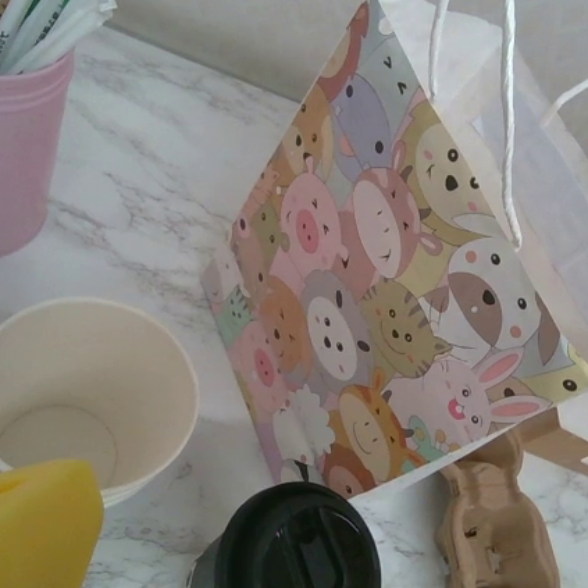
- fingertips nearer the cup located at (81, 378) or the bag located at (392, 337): The bag.
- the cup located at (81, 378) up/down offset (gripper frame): Down: 9.4 cm.
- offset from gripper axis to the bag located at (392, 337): Right: 0.9 cm; down: 7.1 cm.
